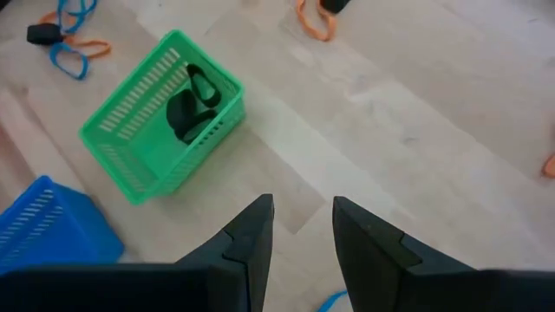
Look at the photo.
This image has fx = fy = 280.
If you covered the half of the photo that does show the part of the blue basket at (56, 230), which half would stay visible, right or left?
Right.
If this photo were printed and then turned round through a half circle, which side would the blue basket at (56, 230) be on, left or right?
Right.
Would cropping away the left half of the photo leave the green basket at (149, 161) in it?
No.
